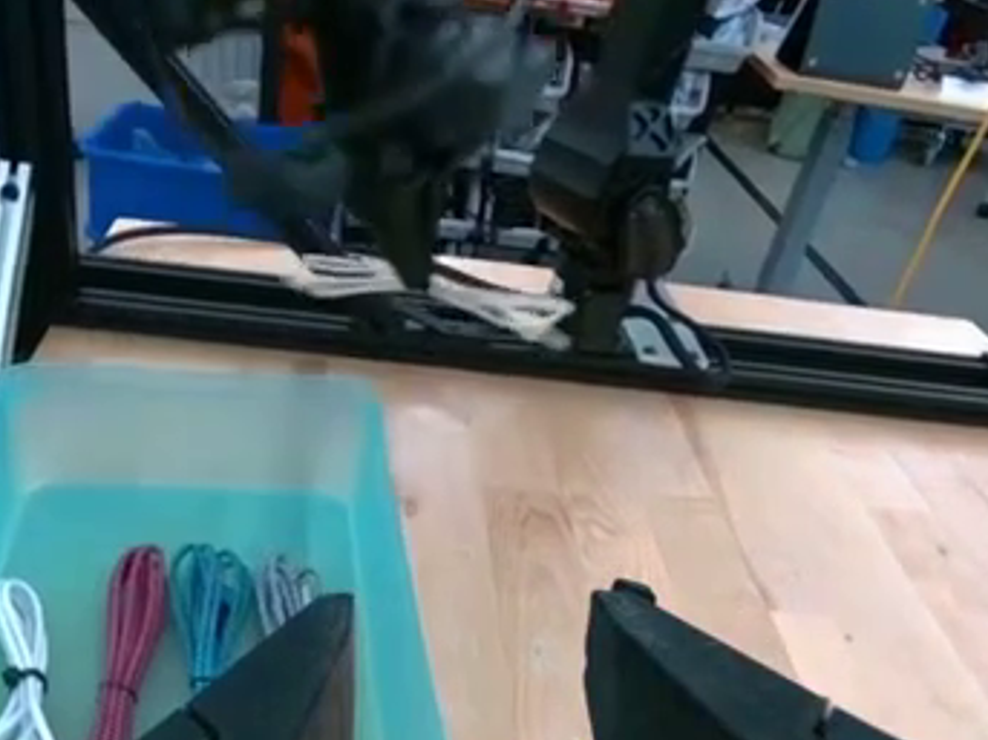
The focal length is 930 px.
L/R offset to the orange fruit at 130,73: orange fruit not visible
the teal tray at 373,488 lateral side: left
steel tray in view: nope
